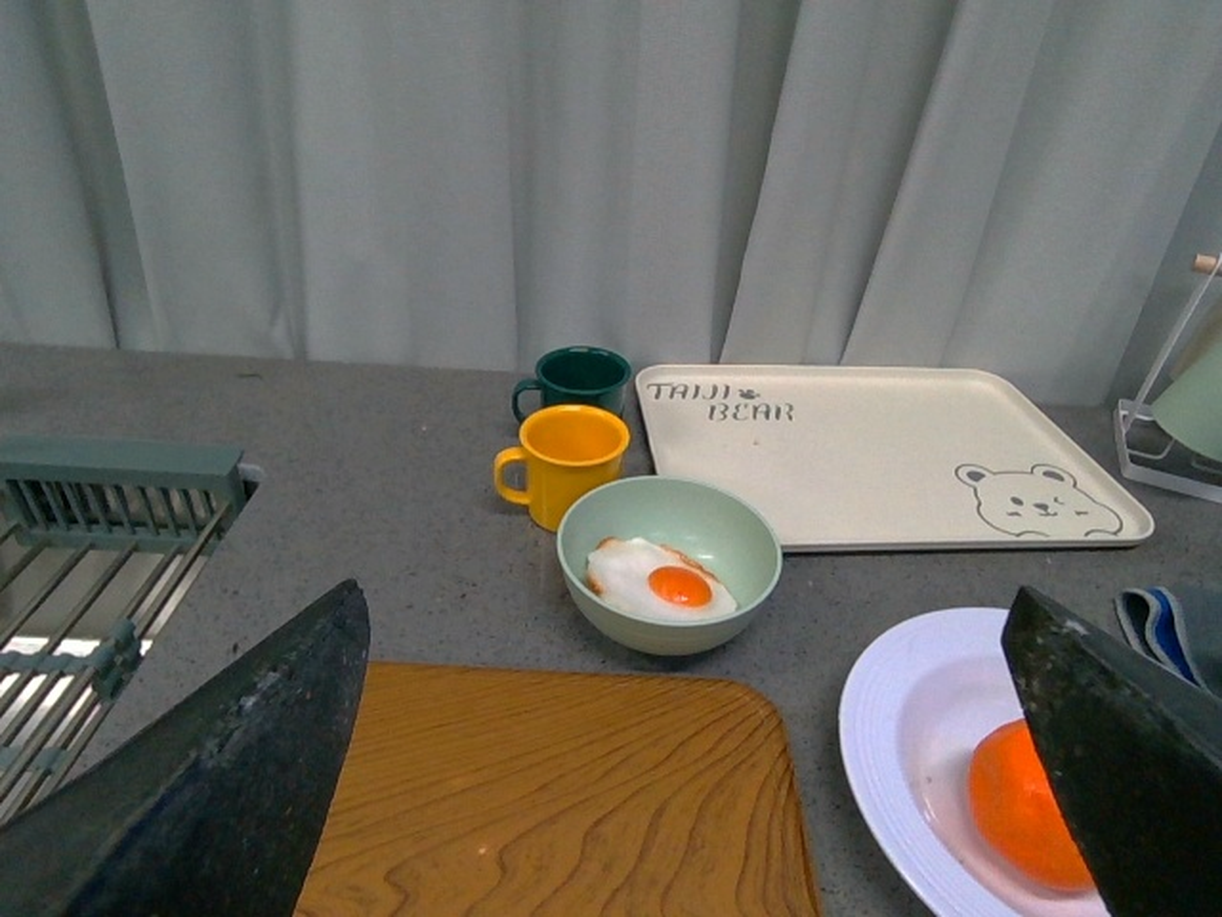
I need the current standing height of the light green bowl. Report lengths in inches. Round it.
2 inches.
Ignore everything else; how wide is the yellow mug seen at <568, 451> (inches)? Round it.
4 inches.
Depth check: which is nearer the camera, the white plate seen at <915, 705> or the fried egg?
The white plate.
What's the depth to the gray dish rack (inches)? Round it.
24 inches.
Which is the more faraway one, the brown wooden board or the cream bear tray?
The cream bear tray.
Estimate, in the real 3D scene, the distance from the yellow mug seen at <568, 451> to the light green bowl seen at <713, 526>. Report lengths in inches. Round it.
5 inches.
